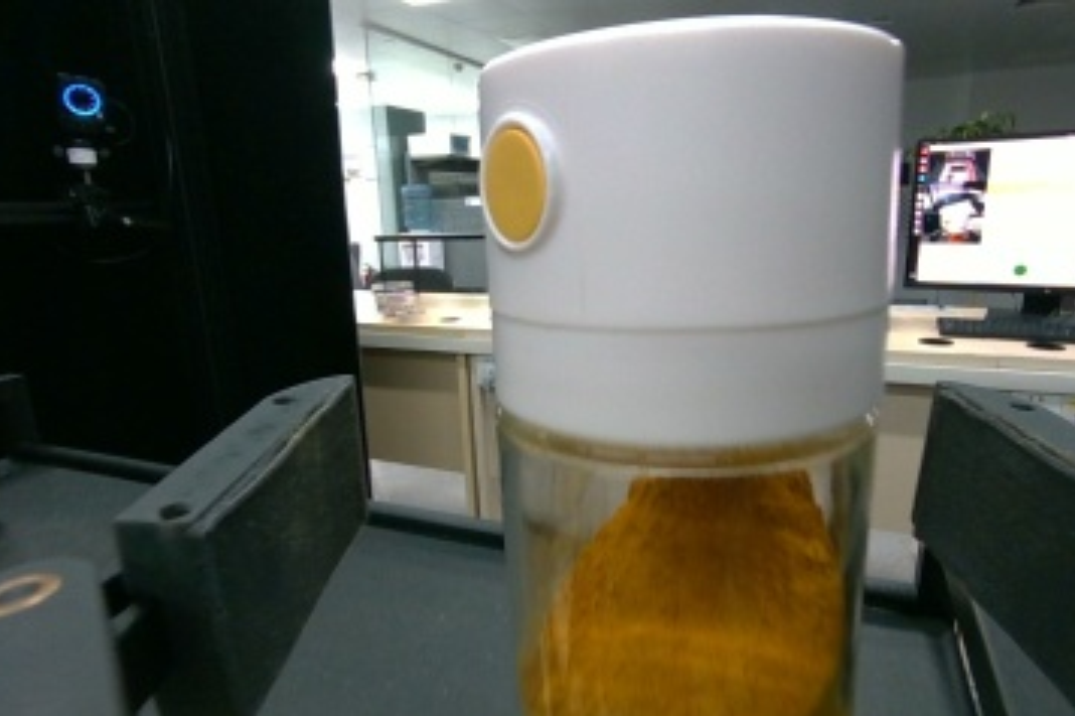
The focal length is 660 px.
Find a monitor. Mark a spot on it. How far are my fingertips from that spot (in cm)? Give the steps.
Where the fingertips would meet: pixel (627, 414), depth ≈ 11.2 cm
Monitor: pixel (1055, 212), depth ≈ 141.5 cm
Forward = object depth - fingertip depth = 141.5 - 11.2 = 130.3 cm
Right of the fingertips ≈ 103.6 cm
Down from the fingertips ≈ -34.1 cm
Distance = √(forward² + right² + down²) = √(130.3² + 103.6² + (-34.1)²) = 169.9 cm
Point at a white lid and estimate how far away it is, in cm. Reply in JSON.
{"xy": [689, 173], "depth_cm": 7.6}
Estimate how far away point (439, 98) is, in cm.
496.0
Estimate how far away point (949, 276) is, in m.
1.555
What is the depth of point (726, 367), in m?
0.069
